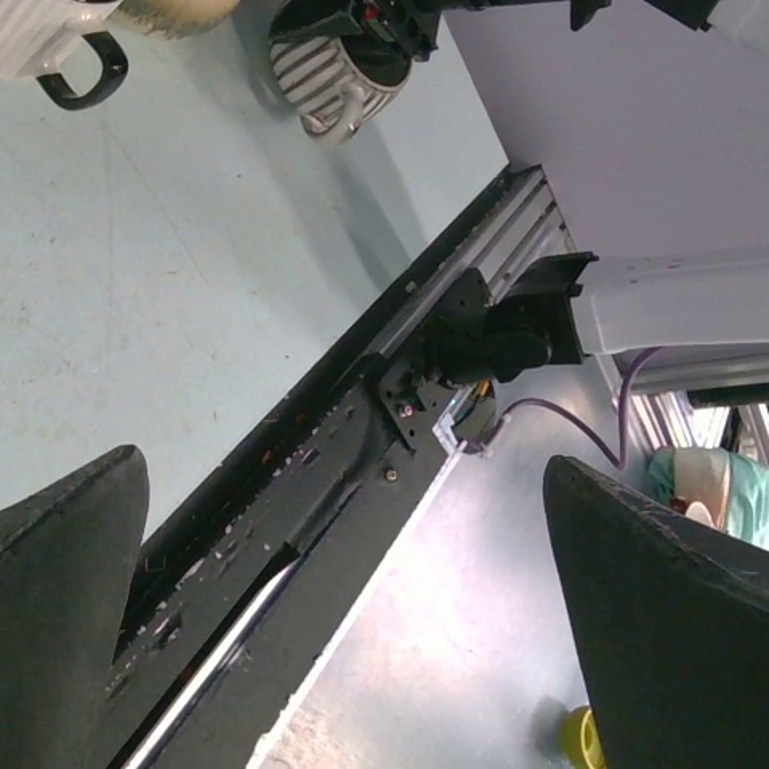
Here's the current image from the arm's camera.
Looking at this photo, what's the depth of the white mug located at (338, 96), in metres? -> 0.485 m
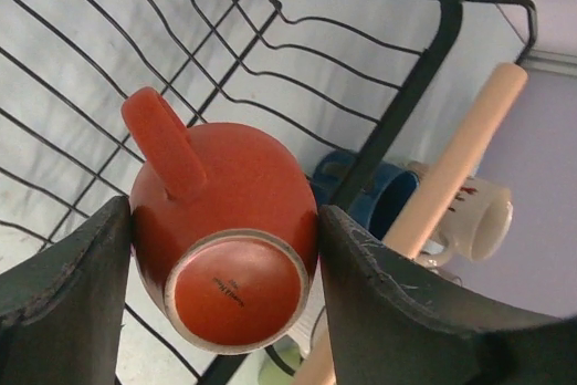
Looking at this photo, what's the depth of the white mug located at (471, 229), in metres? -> 0.500 m
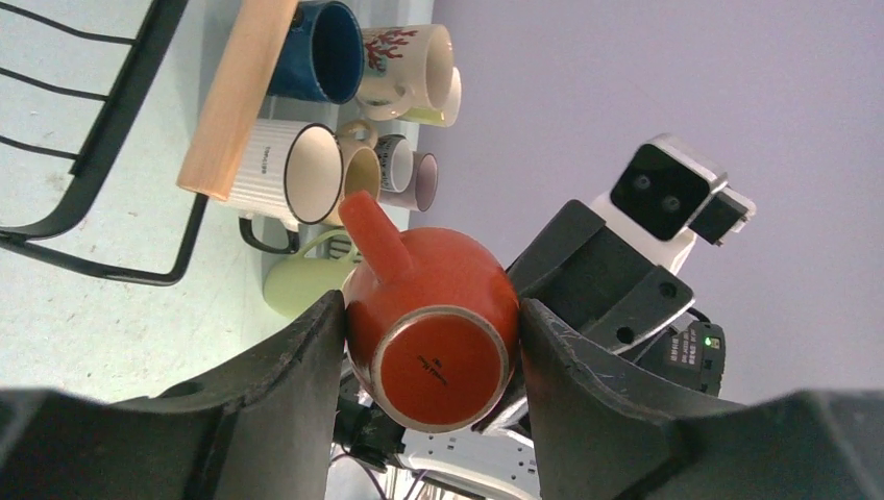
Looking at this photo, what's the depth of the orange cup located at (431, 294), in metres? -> 0.121 m
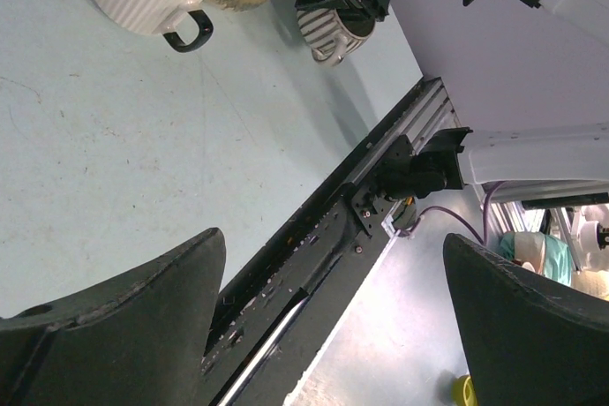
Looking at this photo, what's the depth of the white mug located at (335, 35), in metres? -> 0.476 m
